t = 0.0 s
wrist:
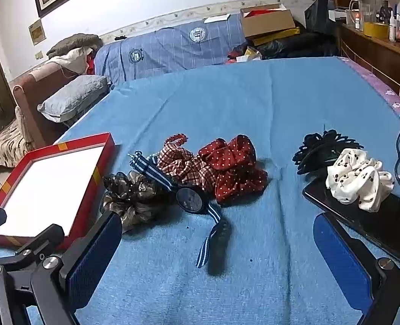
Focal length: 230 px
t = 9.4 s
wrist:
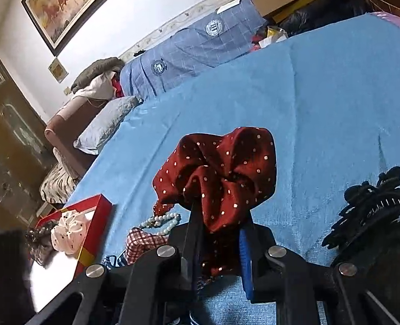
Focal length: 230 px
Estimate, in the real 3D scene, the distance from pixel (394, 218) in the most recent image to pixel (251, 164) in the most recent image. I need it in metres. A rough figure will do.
0.12 metres
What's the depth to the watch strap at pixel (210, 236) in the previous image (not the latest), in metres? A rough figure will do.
0.26 metres
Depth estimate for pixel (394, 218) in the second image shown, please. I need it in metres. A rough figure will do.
0.12 metres
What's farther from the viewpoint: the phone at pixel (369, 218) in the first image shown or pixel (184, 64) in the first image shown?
Pixel (184, 64) in the first image shown
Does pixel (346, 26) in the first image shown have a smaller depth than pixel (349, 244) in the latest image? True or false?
False
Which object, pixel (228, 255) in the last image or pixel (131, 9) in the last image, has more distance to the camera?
Pixel (131, 9) in the last image
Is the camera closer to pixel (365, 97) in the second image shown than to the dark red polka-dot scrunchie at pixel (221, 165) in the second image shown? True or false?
False
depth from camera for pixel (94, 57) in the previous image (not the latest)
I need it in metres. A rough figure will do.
1.99 metres
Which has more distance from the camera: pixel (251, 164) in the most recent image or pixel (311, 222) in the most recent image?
Pixel (311, 222) in the most recent image
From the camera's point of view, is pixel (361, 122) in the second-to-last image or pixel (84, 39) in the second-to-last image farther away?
Pixel (84, 39) in the second-to-last image
